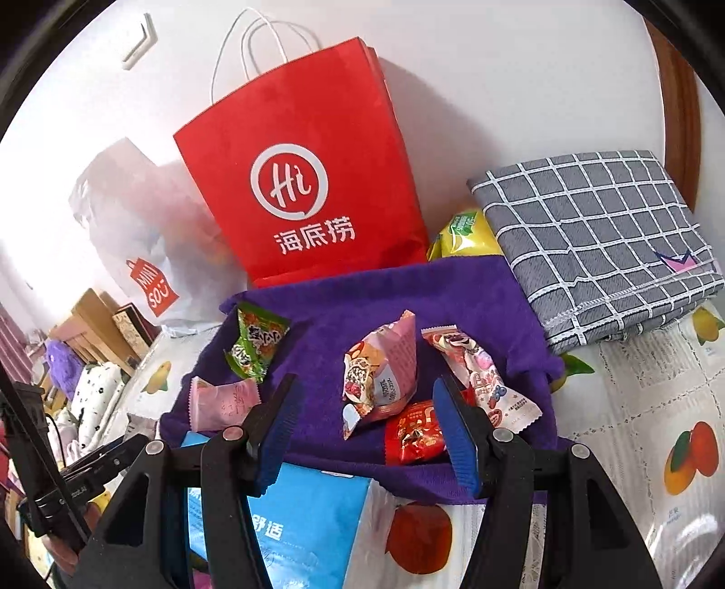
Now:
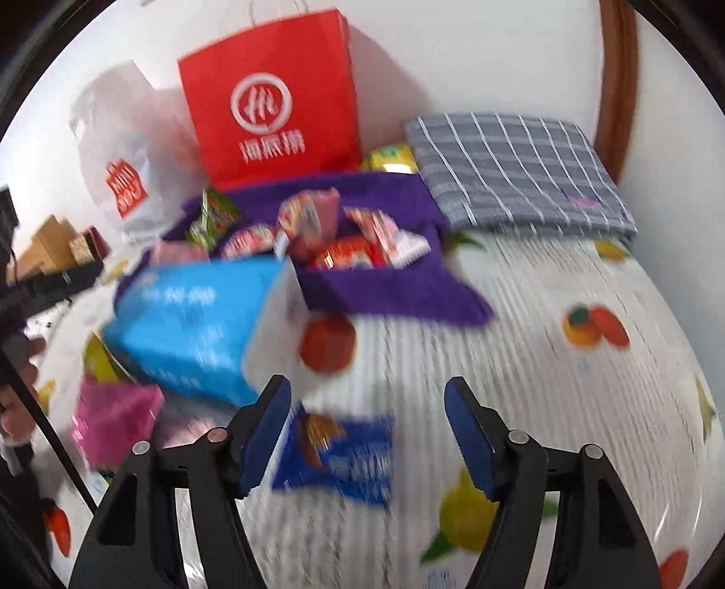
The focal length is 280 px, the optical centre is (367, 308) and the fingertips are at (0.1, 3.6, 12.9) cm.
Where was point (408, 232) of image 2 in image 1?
[512, 388]
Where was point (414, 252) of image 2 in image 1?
[522, 419]
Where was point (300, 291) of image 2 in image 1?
[385, 493]
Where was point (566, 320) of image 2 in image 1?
[669, 461]
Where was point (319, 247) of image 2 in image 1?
[400, 411]
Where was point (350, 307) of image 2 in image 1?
[443, 500]
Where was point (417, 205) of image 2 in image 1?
[514, 327]
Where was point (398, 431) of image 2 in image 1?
out of view
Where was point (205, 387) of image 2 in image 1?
out of view
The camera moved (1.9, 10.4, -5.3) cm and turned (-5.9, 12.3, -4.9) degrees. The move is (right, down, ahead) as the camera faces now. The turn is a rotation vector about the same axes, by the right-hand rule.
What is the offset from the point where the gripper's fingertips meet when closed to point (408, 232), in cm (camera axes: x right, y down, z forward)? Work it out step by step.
Same point in image 1: (512, 388)
Lens distortion: large, but it mostly cancels out here
Corrected for the turn = (512, 388) rotated by (5.9, -12.3, 4.9) degrees = (435, 361)
Disparity in y = 361 - 232 = 129 px
Pixels from centre = 361 - 308 = 53 px
Depth = (focal length * move down - pixels from centre * move ahead) / disparity = (280 * 10.4 - 53 * (-5.3)) / 129 = (2912 - (-280.9)) / 129 = 3192.9 / 129 = 24.8 cm
Right of the camera ~ 3.7 cm
Down from the camera ~ -6.9 cm
Offset = (right, down, depth) - fingertips = (3.7, -6.9, 24.8) - (0.1, 3.6, 12.9) = (3.6, -10.5, 11.9) cm
If I closed now, would that point be between the fingertips? no
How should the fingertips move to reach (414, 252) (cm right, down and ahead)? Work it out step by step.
Same point in image 1: (522, 419)
Lens distortion: too large to triangulate
Depth by eye ~ 21.4 cm
Right of the camera ~ 3.7 cm
Down from the camera ~ -4.4 cm
Offset = (right, down, depth) - fingertips = (3.7, -4.4, 21.4) - (0.1, 3.6, 12.9) = (3.6, -8.0, 8.5) cm
If I closed now, would that point be between the fingertips? no
